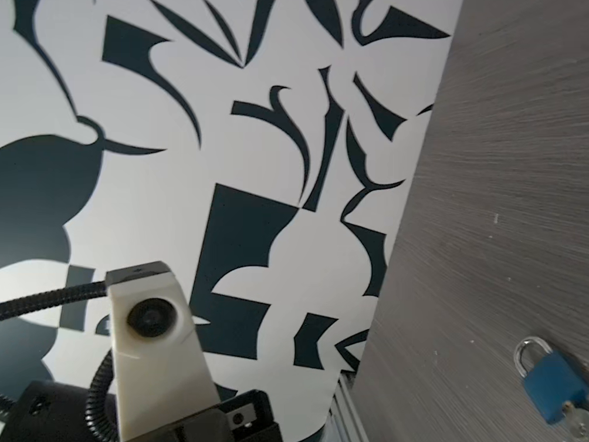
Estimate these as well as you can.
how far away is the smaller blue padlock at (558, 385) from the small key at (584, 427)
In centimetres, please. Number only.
3

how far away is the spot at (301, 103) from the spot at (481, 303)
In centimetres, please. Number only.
42

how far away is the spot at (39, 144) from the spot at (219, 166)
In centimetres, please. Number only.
23

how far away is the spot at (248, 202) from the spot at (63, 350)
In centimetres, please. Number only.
35

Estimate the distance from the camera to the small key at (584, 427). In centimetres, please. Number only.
22

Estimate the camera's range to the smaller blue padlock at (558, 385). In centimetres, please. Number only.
24

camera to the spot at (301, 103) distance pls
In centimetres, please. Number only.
65

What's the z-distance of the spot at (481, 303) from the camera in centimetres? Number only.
37

